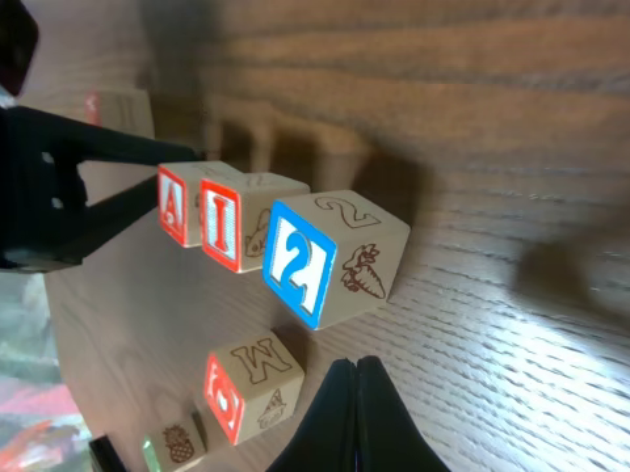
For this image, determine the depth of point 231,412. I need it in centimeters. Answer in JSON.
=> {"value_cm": 18}
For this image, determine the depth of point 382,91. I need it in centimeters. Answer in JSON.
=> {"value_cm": 13}
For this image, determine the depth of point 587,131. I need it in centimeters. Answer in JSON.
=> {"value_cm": 8}
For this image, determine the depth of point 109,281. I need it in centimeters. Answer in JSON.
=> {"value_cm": 43}
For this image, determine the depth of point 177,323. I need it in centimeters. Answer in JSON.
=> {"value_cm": 30}
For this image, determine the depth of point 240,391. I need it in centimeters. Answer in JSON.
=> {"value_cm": 17}
